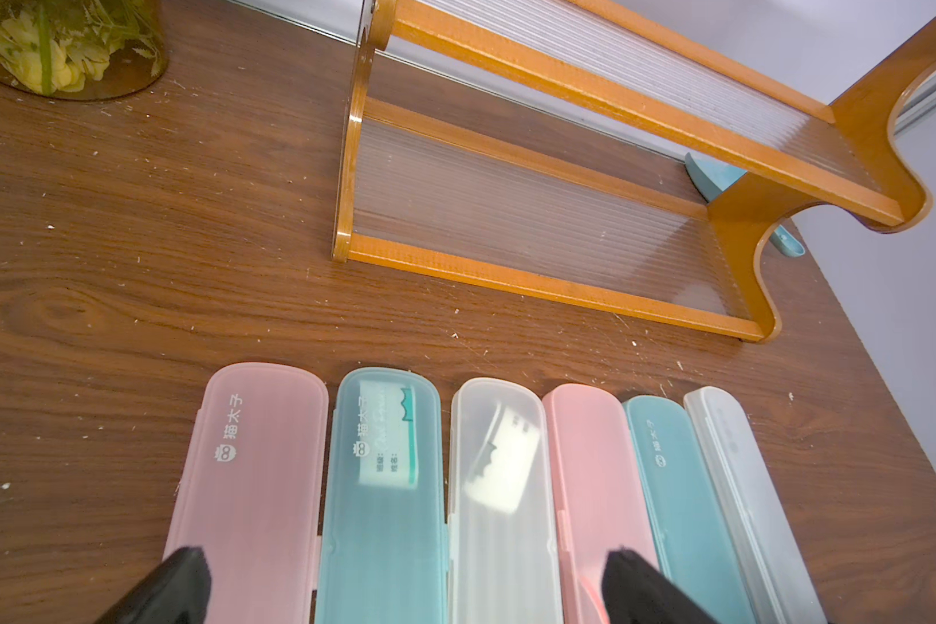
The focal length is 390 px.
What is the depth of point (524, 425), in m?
0.30
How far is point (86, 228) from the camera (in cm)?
27.0
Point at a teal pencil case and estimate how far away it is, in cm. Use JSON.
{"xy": [380, 608], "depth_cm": 21.4}
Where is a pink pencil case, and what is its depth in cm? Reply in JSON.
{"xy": [251, 482], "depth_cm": 22.0}
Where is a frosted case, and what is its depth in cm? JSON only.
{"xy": [503, 582], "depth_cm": 24.2}
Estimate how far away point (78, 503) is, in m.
0.21
